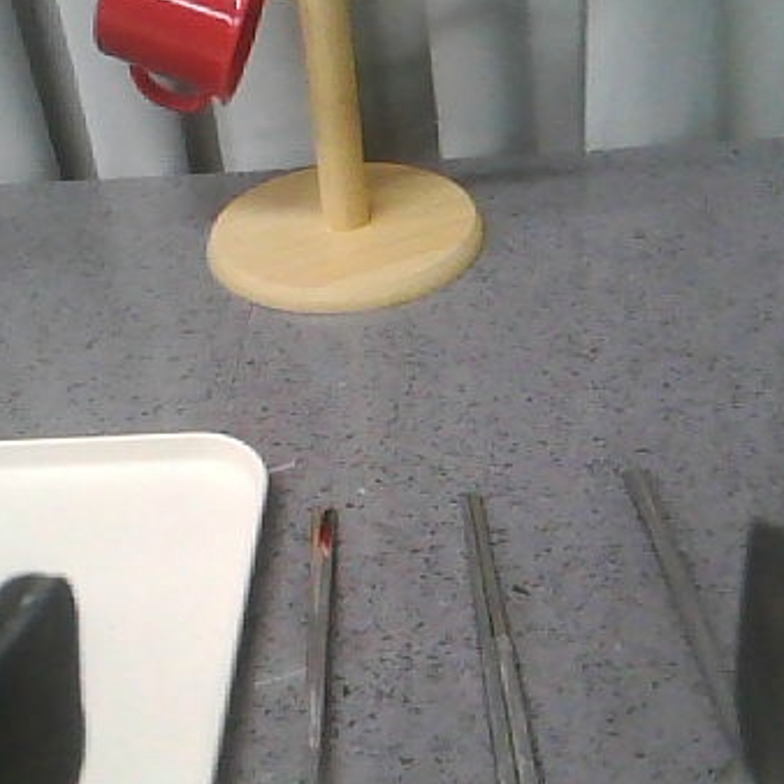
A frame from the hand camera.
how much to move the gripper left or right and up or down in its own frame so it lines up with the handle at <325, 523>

left by 31 mm, then down by 148 mm

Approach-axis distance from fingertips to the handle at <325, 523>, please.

around 283 mm

